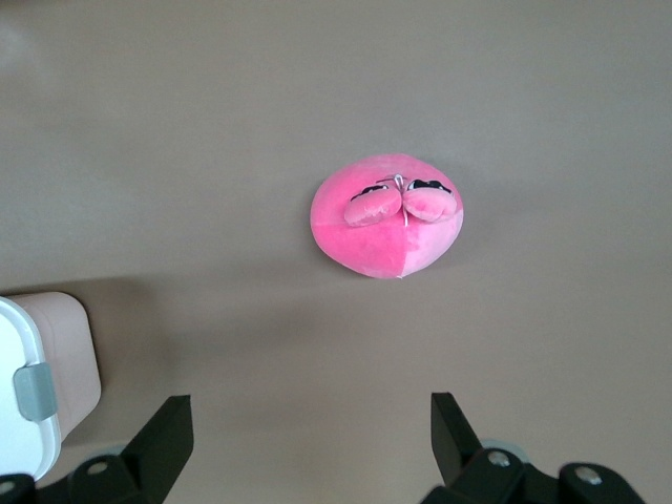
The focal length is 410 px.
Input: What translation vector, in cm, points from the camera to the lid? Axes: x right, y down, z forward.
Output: (-36.0, 19.4, 46.8)
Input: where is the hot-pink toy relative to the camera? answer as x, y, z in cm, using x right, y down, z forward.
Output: (4.8, -3.8, 40.9)
